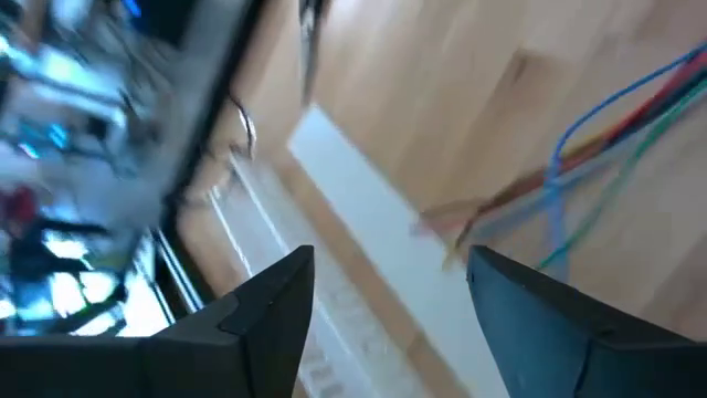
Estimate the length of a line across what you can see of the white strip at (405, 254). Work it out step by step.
Actual size ≈ 4.9 cm
Edges: (380, 273), (430, 236)
Size in the image = sqrt((430 - 380)^2 + (273 - 236)^2) = 62 px
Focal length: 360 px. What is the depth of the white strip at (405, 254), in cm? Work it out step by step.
Distance from the camera = focal length * actual size / size in the image = 360 * 4.9 / 62 = 28.5 cm
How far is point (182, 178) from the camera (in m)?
0.498
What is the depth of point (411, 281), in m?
0.262
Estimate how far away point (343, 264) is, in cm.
30.9
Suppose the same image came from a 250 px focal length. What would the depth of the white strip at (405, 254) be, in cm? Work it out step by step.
Distance from the camera = focal length * actual size / size in the image = 250 * 4.9 / 62 = 19.8 cm
